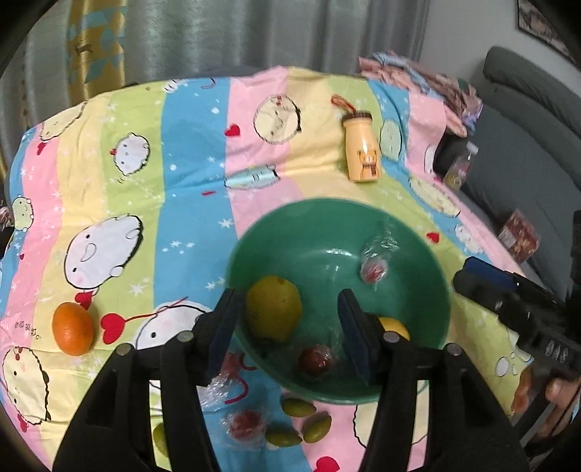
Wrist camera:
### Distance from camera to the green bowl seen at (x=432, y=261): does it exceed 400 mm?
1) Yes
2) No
2)

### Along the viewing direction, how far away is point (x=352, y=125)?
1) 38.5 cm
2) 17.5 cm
1)

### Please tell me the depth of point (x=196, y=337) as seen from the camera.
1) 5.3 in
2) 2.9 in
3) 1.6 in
2)

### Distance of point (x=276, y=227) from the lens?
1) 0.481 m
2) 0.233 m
2)

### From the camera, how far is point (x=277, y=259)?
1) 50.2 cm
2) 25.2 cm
2)

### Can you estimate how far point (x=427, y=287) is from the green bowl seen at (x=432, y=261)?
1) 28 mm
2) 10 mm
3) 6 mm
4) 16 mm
1)

